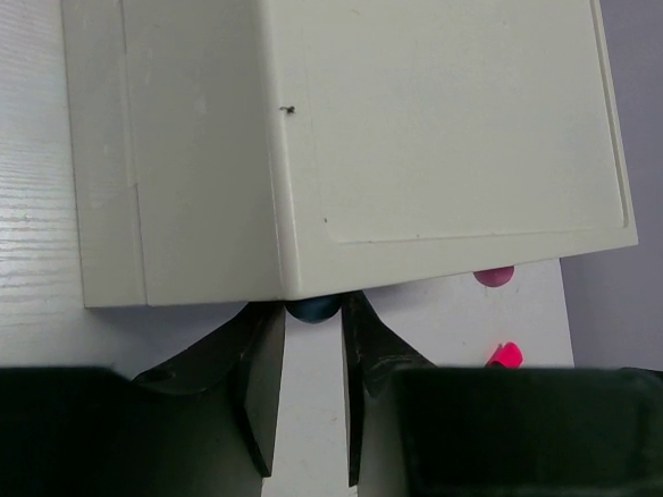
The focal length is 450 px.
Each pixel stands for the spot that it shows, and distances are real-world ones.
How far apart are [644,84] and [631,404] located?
0.65 m

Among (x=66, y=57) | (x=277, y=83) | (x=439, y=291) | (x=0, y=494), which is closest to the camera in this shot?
(x=0, y=494)

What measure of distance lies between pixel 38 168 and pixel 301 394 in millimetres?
187

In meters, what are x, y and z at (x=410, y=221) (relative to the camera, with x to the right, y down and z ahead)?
(0.019, -0.006, 0.107)

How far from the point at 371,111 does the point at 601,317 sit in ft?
1.92

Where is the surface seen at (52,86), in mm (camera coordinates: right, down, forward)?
(-130, -76, 205)

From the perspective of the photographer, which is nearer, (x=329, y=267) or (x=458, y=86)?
(x=329, y=267)

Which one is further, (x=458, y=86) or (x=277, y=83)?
(x=458, y=86)

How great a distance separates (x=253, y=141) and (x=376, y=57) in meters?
0.04

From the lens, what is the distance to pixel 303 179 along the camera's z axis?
0.09 meters

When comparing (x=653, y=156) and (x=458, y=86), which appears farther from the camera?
(x=653, y=156)

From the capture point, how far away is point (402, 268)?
0.10 metres

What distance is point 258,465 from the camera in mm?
99

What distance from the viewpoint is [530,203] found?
0.507 ft

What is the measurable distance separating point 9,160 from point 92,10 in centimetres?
7.4

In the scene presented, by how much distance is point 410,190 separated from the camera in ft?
0.36

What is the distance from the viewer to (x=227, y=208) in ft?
0.34

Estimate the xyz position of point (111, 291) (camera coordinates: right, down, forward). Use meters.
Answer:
(-0.084, 0.016, 0.170)

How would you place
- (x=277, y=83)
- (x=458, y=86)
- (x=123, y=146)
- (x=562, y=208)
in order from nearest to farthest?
(x=277, y=83) → (x=458, y=86) → (x=123, y=146) → (x=562, y=208)

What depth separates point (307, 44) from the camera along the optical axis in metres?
0.10

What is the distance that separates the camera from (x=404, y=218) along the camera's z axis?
106 mm

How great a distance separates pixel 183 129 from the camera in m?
0.12

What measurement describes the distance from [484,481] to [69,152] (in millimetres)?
230
